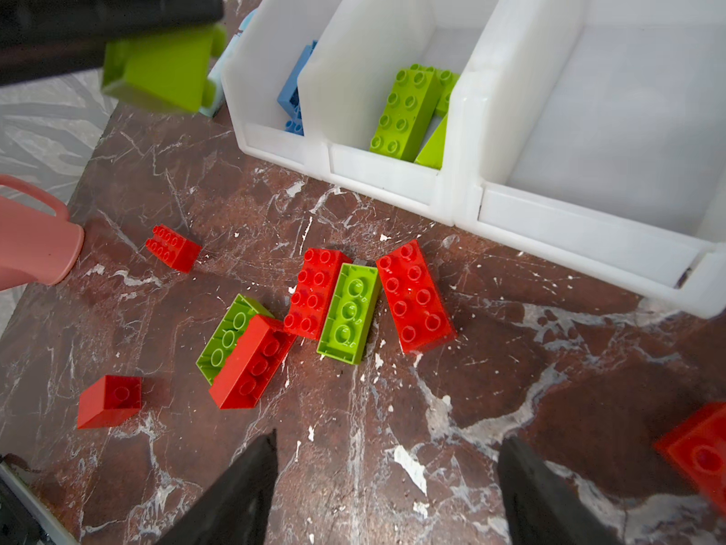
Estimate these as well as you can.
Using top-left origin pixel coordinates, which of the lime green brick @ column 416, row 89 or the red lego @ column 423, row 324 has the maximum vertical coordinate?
The red lego.
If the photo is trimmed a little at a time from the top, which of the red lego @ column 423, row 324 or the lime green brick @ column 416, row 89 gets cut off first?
The lime green brick.
